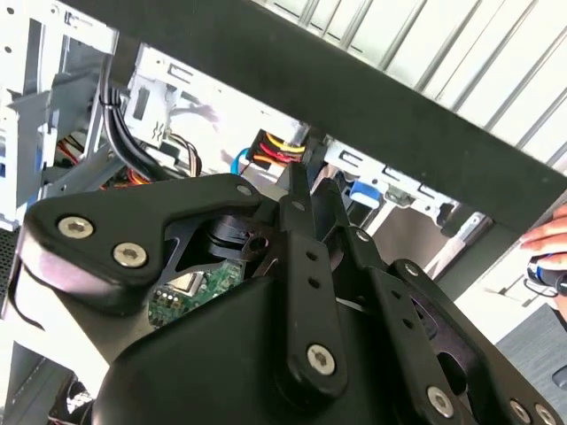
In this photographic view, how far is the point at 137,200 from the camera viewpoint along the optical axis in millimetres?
85

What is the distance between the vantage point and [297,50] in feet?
0.489

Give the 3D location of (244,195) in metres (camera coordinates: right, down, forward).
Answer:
(-0.012, -0.005, 0.115)

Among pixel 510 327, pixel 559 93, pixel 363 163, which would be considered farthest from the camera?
pixel 510 327

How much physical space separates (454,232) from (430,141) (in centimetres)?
5.9

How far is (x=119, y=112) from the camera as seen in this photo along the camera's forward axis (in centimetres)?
20.7

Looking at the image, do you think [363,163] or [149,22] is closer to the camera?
[149,22]

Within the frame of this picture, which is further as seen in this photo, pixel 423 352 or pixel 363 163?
pixel 363 163

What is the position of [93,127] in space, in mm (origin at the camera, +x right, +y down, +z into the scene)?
(-127, -56, 233)

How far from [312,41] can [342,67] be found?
0.056 ft

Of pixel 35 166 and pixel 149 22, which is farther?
pixel 35 166

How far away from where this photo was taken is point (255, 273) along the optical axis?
10.9cm

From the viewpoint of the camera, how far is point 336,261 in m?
0.123

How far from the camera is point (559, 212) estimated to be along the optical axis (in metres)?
0.362

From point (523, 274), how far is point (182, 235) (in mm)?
453

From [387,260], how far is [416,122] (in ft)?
0.556

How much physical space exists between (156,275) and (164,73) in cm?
12.2

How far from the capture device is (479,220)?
191 millimetres

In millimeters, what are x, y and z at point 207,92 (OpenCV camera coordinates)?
(-35, -55, 164)

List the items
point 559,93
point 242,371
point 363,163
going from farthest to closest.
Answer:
point 559,93
point 363,163
point 242,371

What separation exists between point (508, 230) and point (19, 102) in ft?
0.804

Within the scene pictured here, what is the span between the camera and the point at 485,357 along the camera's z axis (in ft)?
0.301

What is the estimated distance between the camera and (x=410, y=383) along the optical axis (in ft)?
0.224
